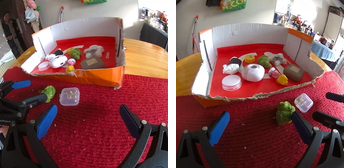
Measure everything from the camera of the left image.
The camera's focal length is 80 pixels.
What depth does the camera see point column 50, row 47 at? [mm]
It's about 296 mm away.
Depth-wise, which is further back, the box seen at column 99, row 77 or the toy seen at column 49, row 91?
The toy is more distant.
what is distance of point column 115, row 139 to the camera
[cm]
Its depth is about 9.0 cm.
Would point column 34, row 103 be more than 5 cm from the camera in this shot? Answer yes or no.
Yes.
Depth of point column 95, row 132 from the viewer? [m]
About 0.104 m from the camera.
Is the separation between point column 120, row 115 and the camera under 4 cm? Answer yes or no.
No.
